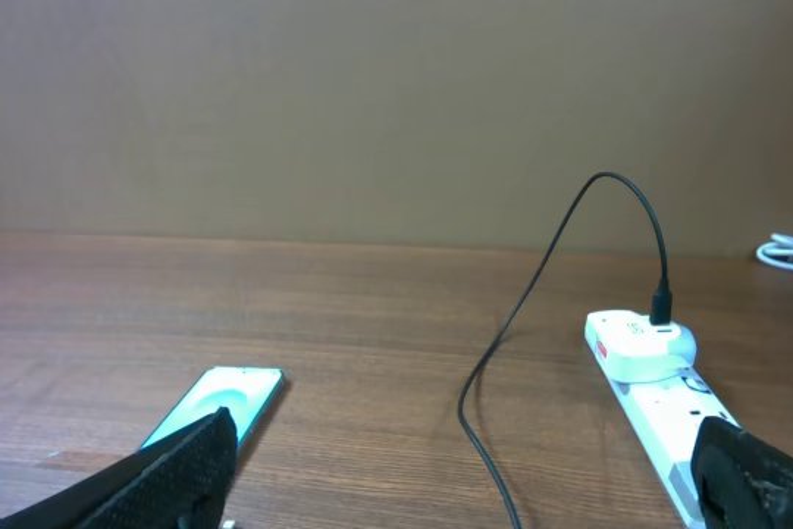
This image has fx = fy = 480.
Sideways, where's the phone @ <240, 388> compared to the fingertips? Measure in cm. Round it. Tell me briefly. It's 18cm left.
how far till the fingertips are even with the phone @ <240, 388>
Measure in cm. Round it. Tell me briefly. Roughly 23cm ahead of the tips.
